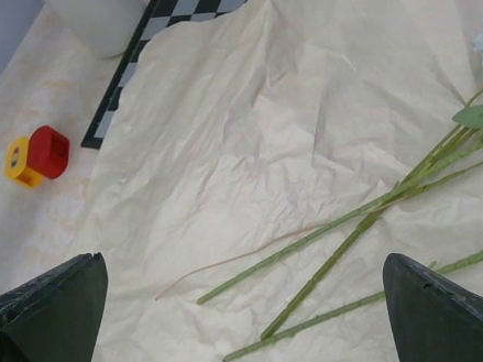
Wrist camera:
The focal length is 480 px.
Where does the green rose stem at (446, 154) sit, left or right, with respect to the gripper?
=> Right.
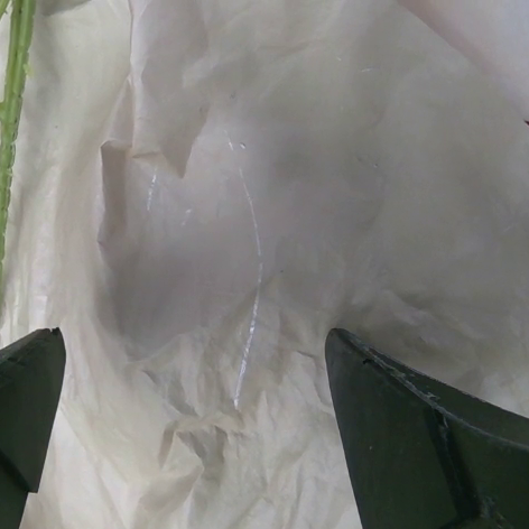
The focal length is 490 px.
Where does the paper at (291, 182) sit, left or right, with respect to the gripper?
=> Right.
